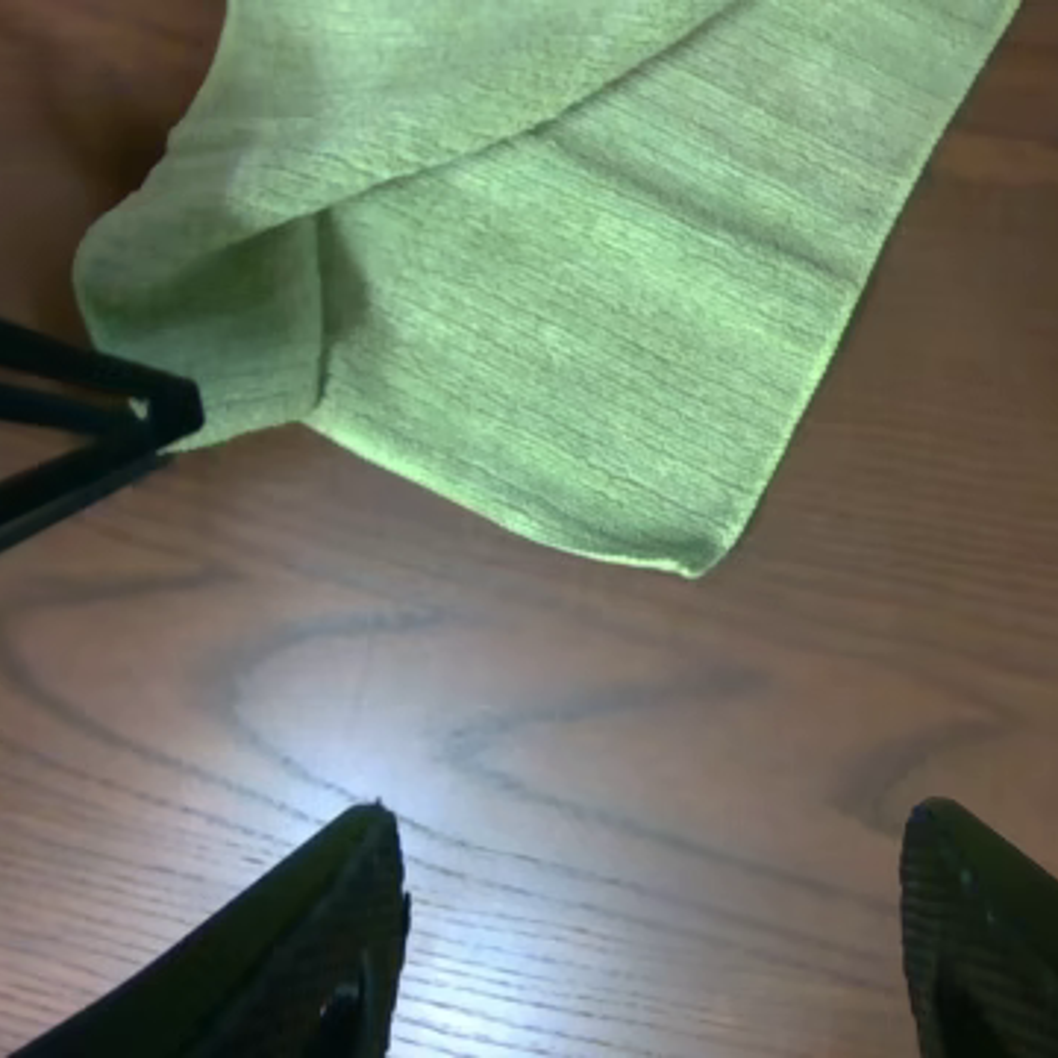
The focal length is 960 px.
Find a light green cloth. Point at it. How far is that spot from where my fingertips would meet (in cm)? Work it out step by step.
Where the fingertips would meet: at (638, 875), depth ≈ 9.5 cm
Light green cloth: at (495, 236), depth ≈ 34.0 cm
Ahead = object depth - fingertip depth = 34.0 - 9.5 = 24.5 cm
Right of the fingertips ≈ -5.2 cm
Down from the fingertips ≈ -13.8 cm
Straight-line distance = sqrt(ahead^2 + right^2 + down^2) = sqrt(24.5^2 + (-5.2)^2 + (-13.8)^2) = 28.6 cm
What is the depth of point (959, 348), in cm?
32.4
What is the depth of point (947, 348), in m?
0.324
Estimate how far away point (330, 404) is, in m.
0.345
